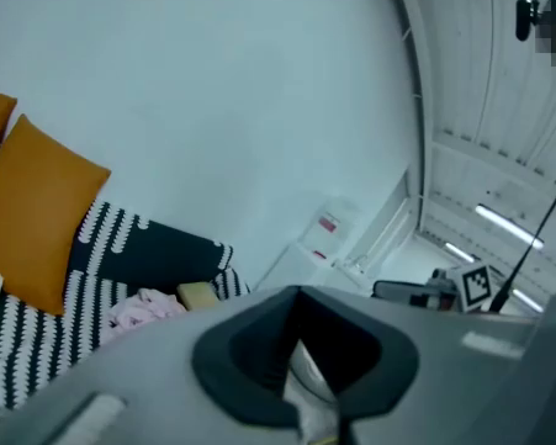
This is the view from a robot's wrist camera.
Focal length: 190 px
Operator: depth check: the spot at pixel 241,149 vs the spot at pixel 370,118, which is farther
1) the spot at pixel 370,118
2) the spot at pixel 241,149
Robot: 1
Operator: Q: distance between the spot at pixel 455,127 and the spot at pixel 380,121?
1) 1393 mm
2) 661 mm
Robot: 1
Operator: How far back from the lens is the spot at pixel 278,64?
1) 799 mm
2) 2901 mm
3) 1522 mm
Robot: 1
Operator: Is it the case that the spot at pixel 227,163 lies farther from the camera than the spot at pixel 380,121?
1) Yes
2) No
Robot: 2
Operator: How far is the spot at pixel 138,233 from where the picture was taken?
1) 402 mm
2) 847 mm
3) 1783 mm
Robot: 2
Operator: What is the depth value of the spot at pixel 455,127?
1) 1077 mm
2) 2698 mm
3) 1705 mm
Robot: 3
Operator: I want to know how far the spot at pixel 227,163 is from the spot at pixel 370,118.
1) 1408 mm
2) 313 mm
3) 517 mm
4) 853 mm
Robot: 1
